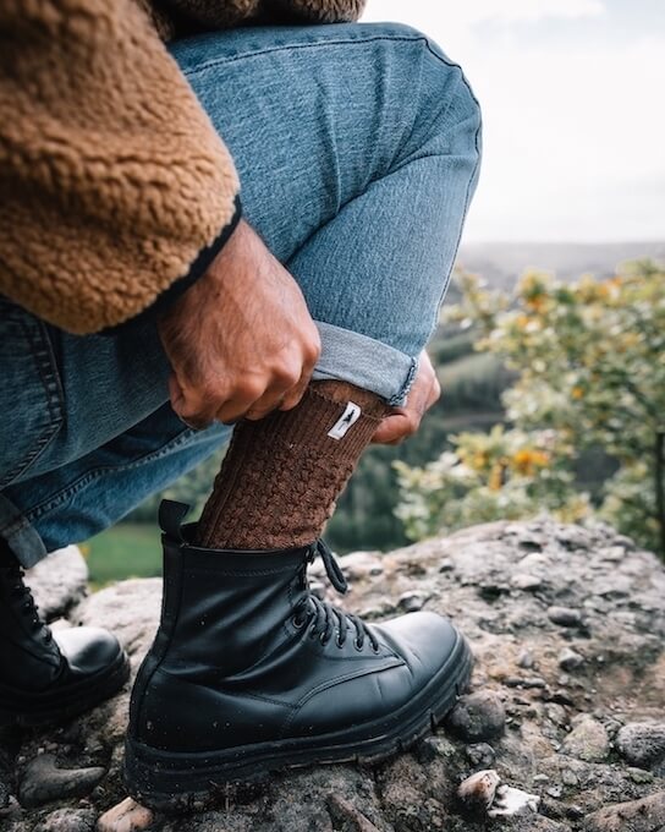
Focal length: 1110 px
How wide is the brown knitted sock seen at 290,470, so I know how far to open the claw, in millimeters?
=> 105 mm.
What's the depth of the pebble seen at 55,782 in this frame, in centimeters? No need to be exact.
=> 99 cm.
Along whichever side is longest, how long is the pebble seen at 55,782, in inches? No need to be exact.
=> 3 in.
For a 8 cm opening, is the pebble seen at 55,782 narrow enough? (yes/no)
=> Yes.
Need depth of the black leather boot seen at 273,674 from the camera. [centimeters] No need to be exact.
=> 98 cm.
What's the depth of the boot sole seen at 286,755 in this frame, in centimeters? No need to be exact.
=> 98 cm.
